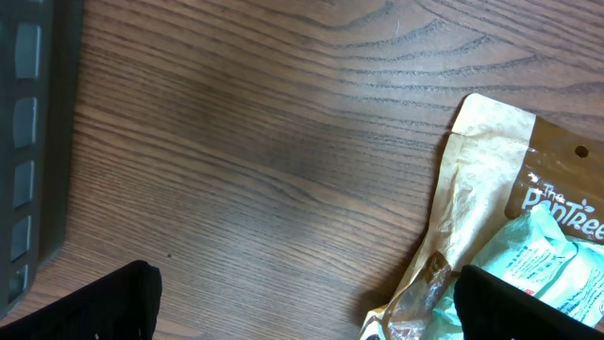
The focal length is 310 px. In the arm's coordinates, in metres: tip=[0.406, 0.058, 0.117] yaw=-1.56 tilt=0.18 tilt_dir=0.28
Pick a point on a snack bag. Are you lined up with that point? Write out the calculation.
Snack bag: pixel (519, 164)
Where the gripper would land: (310, 170)
Offset right in the picture ≈ 0.129 m
Offset up in the picture ≈ 0.012 m
Picture right, in the arm's axes = (cos(yaw), sin(yaw)) = (cos(-1.56), sin(-1.56)) = (0.011, -1.000)
Picture up, in the arm's axes = (-sin(yaw), cos(yaw)) = (1.000, 0.011)
Move = offset right × picture right + offset up × picture up = 0.129 × (0.011, -1.000) + 0.012 × (1.000, 0.011) = (0.013, -0.129) m
Goal = tip + move = (0.406, 0.058) + (0.013, -0.129) = (0.419, -0.071) m
Distance to move = √(0.013² + (-0.129)²) = 0.130 m
Lined up (within 0.02 m)? 0.130 ≥ 0.02, so no
